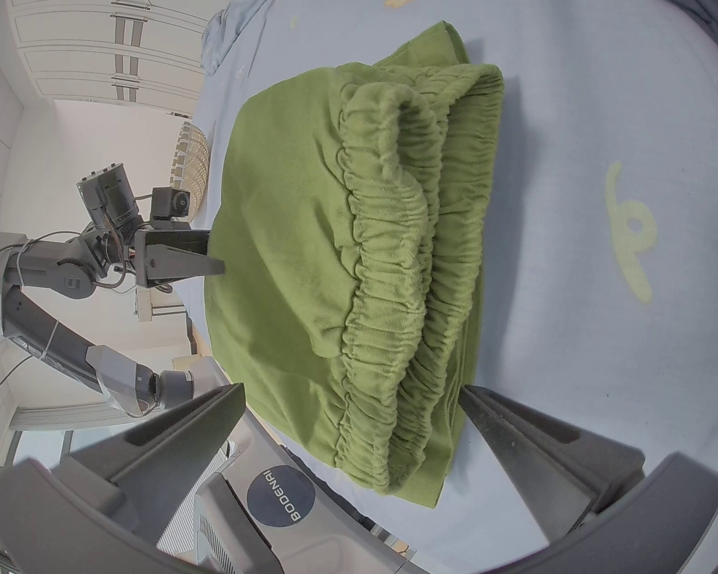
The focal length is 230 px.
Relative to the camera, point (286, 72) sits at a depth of 214 mm.
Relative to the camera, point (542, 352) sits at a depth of 81 mm.
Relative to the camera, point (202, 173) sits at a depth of 409 mm.
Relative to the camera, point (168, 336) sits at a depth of 2678 mm.
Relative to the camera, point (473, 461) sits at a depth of 98 mm.
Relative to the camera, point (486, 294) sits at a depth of 97 mm.
